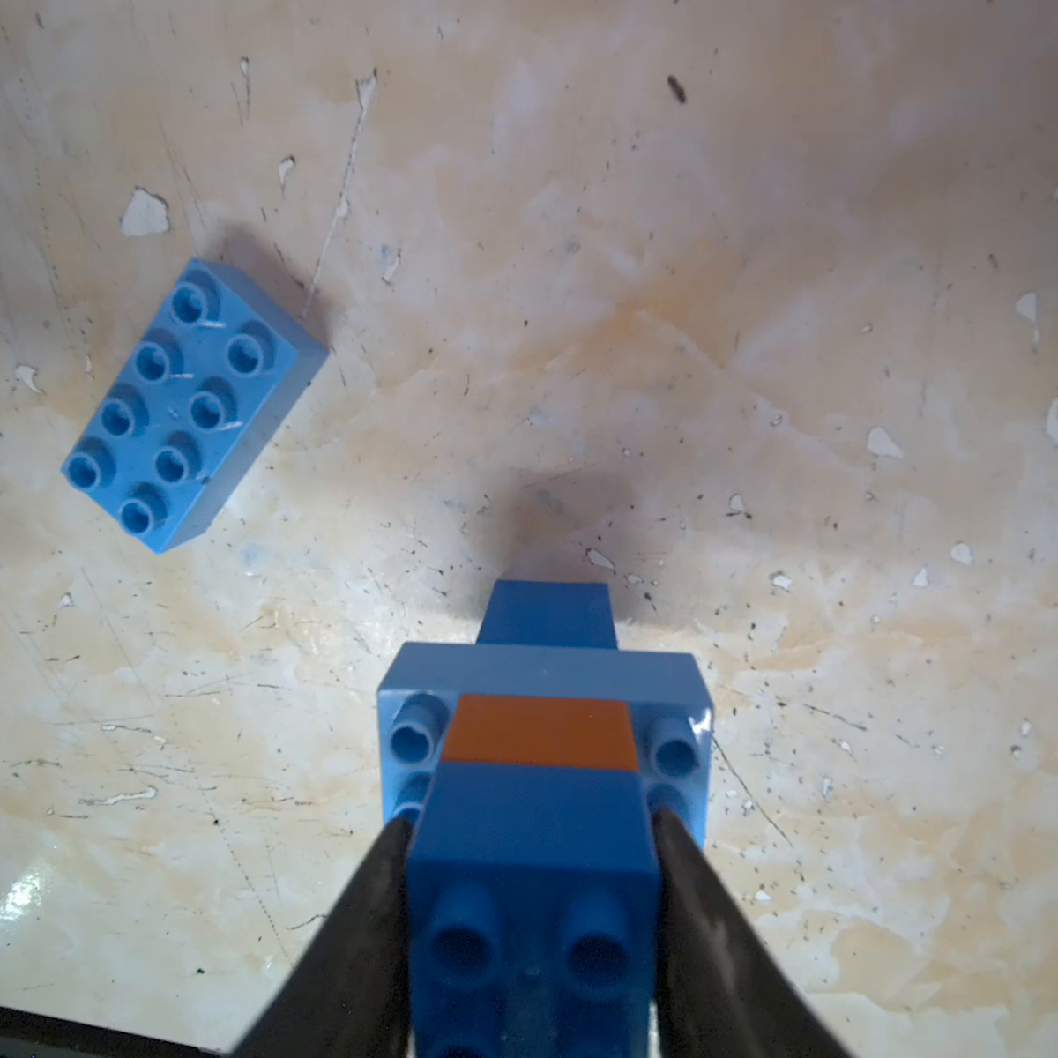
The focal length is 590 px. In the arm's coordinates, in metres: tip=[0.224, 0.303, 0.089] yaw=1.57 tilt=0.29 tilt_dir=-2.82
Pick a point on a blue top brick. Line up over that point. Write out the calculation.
Blue top brick: at (530, 879)
Going straight down, the gripper lands at: (532, 848)
Offset right in the picture ≈ 0.001 m
Offset up in the picture ≈ 0.012 m (as if seen from straight overhead; perspective puts the point's pixel below the landing spot)
Picture right, in the arm's axes = (cos(yaw), sin(yaw)) = (cos(1.57), sin(1.57)) = (0.001, 1.000)
Picture up, in the arm's axes = (-sin(yaw), cos(yaw)) = (-1.000, 0.001)
Move = offset right × picture right + offset up × picture up = 0.001 × (0.001, 1.000) + 0.012 × (-1.000, 0.001) = (-0.012, 0.001) m
New position = tip + move = (0.224, 0.303) + (-0.012, 0.001) = (0.212, 0.304) m
Length of the move = √((-0.012)² + 0.001²) = 0.012 m
Lined up to begin with (within 0.02 m)? 0.012 < 0.02, so yes
